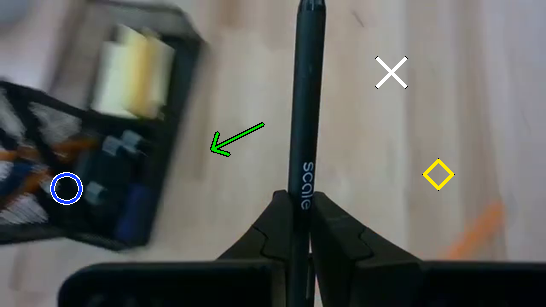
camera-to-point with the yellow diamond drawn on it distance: 9.0 inches
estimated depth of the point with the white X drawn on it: 9.8 inches
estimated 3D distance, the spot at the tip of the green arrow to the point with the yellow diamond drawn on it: 7.8 inches
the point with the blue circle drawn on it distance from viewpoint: 8.0 inches
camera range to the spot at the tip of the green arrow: 10.0 inches
